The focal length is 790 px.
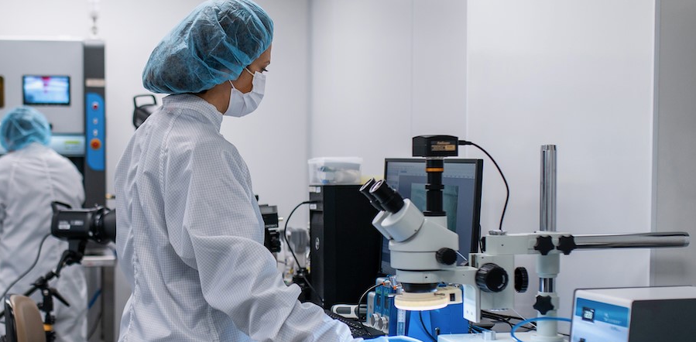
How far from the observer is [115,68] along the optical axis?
165 inches

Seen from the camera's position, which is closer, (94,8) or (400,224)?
(400,224)

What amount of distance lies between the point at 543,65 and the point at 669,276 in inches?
26.1

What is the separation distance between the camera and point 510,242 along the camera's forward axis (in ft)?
5.03

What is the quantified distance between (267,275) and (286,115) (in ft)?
10.3

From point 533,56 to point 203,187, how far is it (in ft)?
3.62

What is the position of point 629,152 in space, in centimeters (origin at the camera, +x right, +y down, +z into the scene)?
(61, -4, 175)

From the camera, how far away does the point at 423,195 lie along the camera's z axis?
1.98m

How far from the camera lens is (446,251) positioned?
1483 millimetres

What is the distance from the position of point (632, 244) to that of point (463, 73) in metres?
1.17

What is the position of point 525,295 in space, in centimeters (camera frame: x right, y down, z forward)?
(48, 34, 215)

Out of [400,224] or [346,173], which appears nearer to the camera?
[400,224]

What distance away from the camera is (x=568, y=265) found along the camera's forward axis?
6.43 feet

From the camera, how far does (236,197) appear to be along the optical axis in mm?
1457

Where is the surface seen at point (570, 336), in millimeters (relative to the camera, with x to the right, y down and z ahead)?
(409, 306, 1469)

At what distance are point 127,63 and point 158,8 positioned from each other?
13.6 inches

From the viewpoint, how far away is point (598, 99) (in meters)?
1.86

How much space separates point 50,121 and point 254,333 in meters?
2.69

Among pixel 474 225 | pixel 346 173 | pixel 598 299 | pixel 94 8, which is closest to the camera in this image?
pixel 598 299

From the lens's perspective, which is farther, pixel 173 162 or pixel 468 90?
pixel 468 90

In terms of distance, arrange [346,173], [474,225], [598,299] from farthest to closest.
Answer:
[346,173] > [474,225] > [598,299]

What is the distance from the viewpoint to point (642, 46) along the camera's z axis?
172cm

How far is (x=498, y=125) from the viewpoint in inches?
92.1
